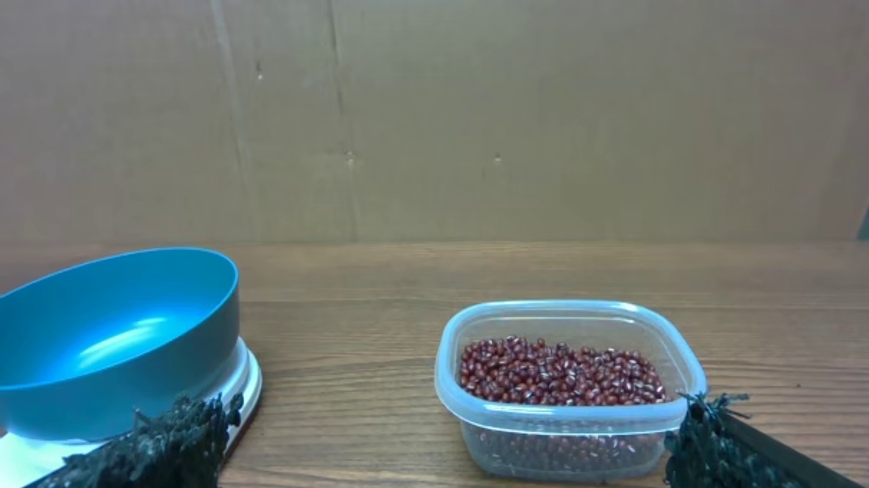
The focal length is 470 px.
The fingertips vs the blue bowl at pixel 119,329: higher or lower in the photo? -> In the photo, the fingertips appear lower than the blue bowl at pixel 119,329.
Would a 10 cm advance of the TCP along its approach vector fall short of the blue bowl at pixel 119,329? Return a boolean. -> True
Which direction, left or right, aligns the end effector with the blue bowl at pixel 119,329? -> Left, that's it.
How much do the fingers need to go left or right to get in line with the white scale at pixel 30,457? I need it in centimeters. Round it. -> From here, 26 cm left.
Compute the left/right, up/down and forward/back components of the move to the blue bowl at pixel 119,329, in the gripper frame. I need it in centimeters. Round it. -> Go 27 cm left, 14 cm down and 24 cm forward.
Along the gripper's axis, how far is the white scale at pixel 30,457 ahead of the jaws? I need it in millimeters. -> I'd say 135 mm.
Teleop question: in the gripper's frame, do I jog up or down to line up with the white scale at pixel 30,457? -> Move down.
